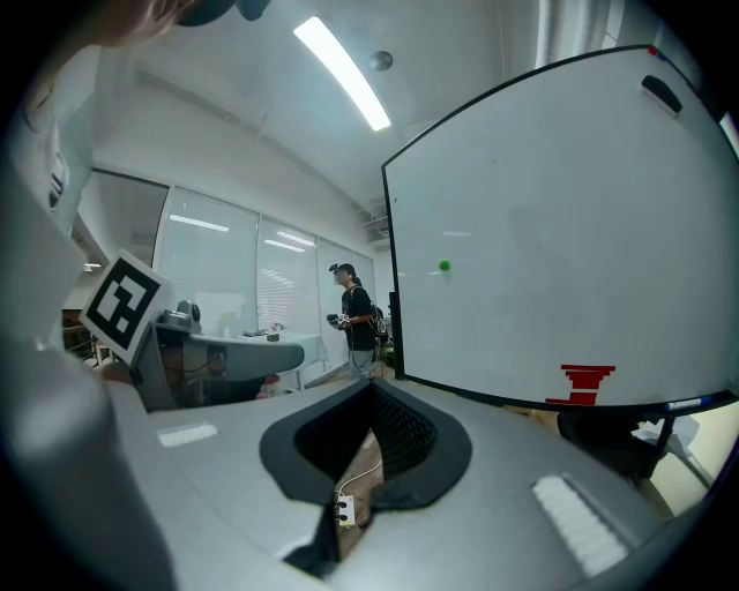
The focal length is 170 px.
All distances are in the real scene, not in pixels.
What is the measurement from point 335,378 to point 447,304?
100.10 inches

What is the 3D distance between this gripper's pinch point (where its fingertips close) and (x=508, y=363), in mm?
447

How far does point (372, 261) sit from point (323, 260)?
1.70 meters

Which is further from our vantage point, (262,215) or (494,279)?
(262,215)

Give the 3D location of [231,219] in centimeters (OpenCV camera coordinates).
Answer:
(-164.3, -86.4, 164.2)

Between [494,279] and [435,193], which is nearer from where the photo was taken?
[494,279]

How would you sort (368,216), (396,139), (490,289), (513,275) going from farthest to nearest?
(368,216), (396,139), (490,289), (513,275)

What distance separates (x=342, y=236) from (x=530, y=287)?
11.137 ft

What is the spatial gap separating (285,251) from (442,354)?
2.45 metres

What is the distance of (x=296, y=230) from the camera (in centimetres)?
247.3

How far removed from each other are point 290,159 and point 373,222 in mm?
2192

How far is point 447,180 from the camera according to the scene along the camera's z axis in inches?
18.39

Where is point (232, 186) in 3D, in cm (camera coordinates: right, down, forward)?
(-167.6, -129.5, 158.5)

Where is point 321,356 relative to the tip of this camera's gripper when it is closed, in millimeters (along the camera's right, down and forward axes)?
(-577, 688, 1841)

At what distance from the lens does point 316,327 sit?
2.72 meters

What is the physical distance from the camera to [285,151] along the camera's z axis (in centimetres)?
208.7

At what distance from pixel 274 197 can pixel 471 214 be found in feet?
8.54

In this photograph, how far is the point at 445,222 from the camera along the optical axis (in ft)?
1.60

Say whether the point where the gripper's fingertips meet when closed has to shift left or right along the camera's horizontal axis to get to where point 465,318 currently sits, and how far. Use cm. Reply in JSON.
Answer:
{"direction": "right", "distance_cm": 27.1}

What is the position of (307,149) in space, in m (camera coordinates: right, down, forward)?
(-0.902, -2.044, 1.985)

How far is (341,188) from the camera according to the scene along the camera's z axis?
291.7 centimetres

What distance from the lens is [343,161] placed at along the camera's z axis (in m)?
2.26

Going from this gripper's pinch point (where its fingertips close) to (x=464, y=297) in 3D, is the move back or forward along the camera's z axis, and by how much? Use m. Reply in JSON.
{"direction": "forward", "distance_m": 0.345}

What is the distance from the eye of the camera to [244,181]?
5.590 feet

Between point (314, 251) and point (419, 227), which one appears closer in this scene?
point (419, 227)

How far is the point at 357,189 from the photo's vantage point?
9.764ft

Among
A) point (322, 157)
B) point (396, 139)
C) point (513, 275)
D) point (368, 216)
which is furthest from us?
point (368, 216)
